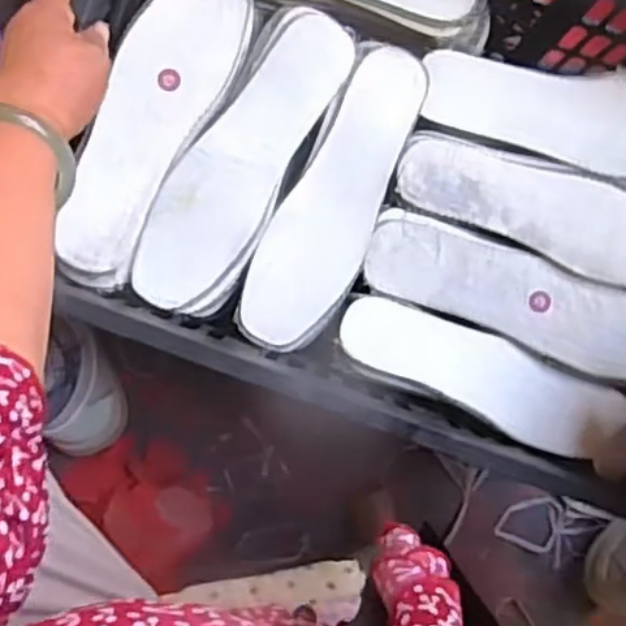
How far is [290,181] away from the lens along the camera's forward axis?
56.3cm

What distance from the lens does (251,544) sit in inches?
30.12

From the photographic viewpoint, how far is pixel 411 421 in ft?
1.698

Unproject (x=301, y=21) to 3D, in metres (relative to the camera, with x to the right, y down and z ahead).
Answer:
(-0.008, -0.207, 0.553)

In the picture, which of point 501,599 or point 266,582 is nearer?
point 266,582

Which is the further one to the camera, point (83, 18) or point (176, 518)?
point (176, 518)

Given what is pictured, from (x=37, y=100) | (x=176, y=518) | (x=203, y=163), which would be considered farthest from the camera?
(x=176, y=518)

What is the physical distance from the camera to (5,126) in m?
0.421

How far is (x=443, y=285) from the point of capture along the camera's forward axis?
0.574 meters

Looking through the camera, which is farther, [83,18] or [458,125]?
[458,125]

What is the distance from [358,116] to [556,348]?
22.0 cm

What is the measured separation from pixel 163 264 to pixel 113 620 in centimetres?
32.0

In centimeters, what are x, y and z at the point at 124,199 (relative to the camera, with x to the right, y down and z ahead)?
(-12.6, -7.7, 54.3)

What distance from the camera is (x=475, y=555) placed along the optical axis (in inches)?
30.98

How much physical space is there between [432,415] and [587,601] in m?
0.369

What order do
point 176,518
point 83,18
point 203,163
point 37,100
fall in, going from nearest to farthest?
point 37,100 → point 83,18 → point 203,163 → point 176,518

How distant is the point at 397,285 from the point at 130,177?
0.199 metres

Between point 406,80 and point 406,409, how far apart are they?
0.769 ft

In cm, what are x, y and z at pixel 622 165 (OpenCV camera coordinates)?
(23.0, -10.9, 56.6)

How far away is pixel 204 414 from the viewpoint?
2.586 feet

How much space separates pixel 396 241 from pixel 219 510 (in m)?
0.361

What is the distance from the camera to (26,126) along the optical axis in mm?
433

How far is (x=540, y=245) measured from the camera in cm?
56.7
